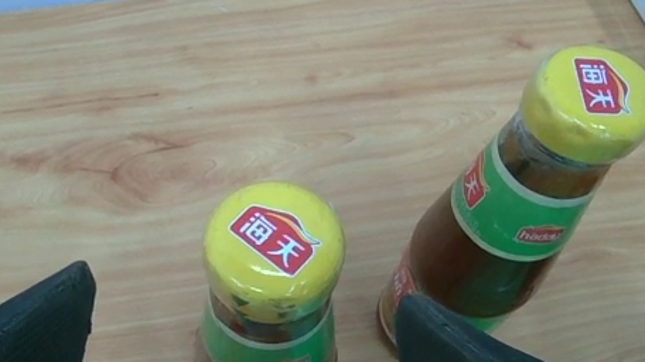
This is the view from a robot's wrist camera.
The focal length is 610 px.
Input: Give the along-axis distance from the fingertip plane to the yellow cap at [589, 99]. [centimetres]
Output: 4.5 centimetres ahead.
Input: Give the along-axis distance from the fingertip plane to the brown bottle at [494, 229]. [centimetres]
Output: 4.6 centimetres ahead.
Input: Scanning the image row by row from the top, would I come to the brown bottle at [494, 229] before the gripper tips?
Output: Yes.
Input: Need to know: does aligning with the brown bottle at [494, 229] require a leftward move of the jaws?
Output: no
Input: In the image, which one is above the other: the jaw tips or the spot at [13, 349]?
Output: In the image, the jaw tips are above the spot at [13, 349].
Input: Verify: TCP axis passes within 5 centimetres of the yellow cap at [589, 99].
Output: no
